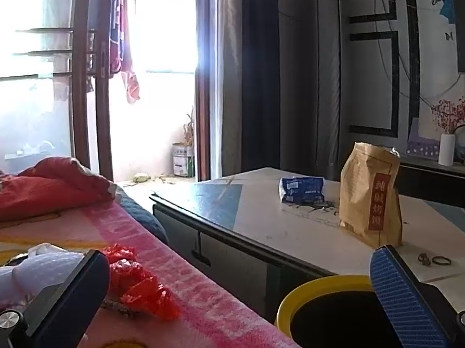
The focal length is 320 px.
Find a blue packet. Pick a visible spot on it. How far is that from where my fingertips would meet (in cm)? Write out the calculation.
Where the fingertips would meet: pixel (239, 255), depth ≈ 12.9 cm
Blue packet: pixel (301, 190), depth ≈ 110.8 cm
Ahead = object depth - fingertip depth = 110.8 - 12.9 = 97.9 cm
Right of the fingertips ≈ 22.8 cm
Down from the fingertips ≈ 4.4 cm
Straight-line distance = √(ahead² + right² + down²) = √(97.9² + 22.8² + 4.4²) = 100.6 cm
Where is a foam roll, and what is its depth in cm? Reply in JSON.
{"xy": [28, 276], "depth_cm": 22.0}
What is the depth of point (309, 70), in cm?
223.4
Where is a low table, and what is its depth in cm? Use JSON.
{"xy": [288, 231], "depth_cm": 86.4}
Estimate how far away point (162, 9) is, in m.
2.449
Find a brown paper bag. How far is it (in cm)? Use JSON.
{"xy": [374, 195], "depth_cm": 71.4}
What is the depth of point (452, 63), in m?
1.740
